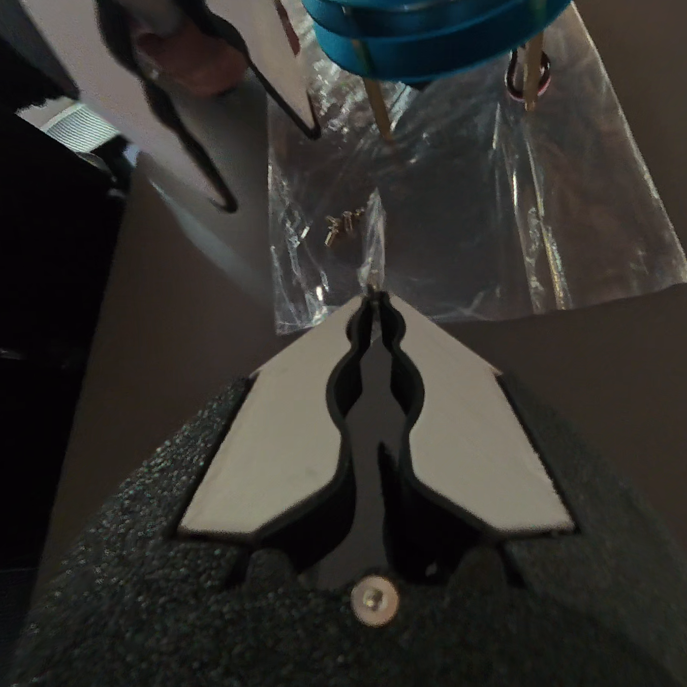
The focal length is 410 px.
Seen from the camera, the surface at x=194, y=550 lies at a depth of 6 cm.
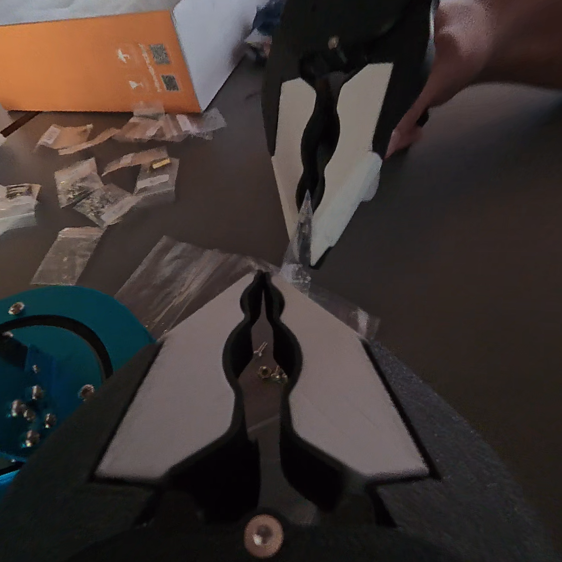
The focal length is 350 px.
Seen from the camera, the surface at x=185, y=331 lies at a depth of 10 cm.
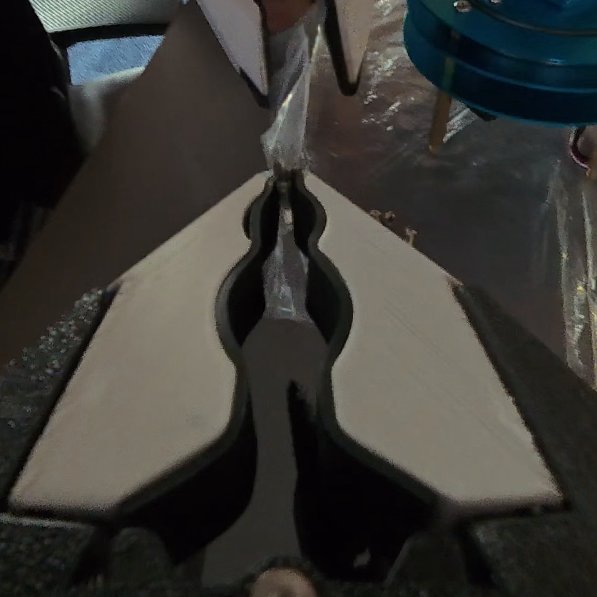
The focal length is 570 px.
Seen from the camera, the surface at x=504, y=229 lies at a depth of 25 cm.
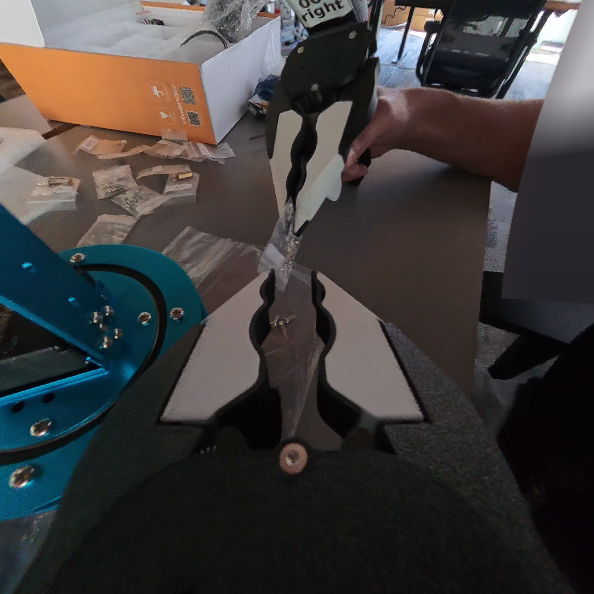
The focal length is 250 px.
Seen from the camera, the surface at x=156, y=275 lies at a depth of 13 cm.
